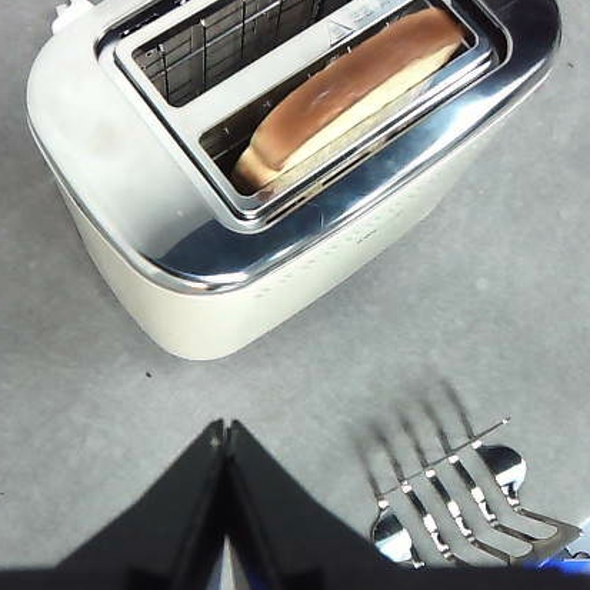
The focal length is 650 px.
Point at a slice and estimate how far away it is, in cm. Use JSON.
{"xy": [357, 103], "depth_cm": 25.9}
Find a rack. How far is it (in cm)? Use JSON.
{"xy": [457, 482], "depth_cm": 43.3}
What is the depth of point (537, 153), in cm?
50.2
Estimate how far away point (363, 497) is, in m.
0.429
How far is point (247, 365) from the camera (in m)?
0.450
